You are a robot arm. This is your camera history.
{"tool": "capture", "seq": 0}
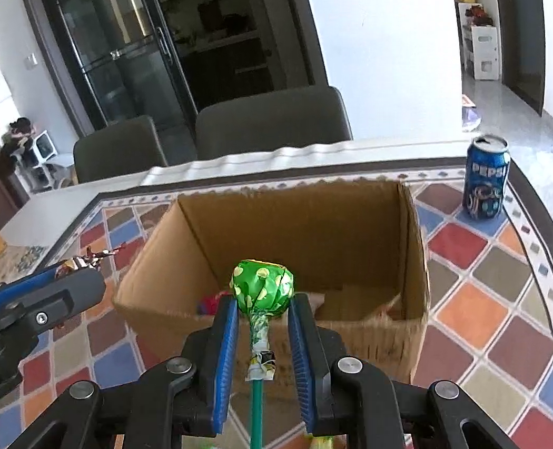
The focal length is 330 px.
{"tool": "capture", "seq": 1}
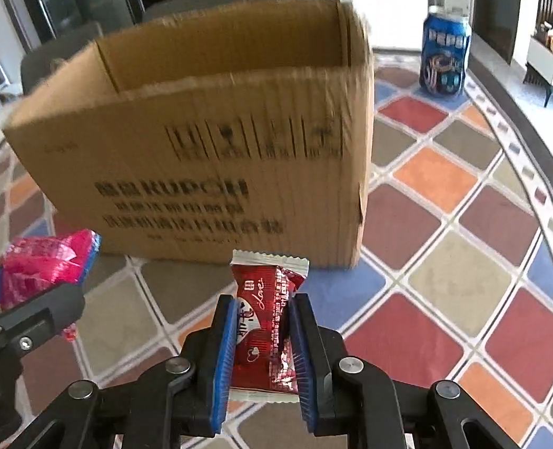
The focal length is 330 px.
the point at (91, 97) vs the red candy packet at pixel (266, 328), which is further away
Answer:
The point at (91, 97), it's more distant.
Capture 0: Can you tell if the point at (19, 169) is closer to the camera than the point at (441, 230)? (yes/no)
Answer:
no
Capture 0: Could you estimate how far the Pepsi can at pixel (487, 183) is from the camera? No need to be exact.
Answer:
About 0.36 m from the camera.
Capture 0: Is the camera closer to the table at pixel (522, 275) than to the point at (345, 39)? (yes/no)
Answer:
yes
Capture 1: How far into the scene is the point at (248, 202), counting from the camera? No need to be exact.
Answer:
Maybe 0.18 m.
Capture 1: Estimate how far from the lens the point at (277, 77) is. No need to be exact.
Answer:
Roughly 0.12 m from the viewpoint.
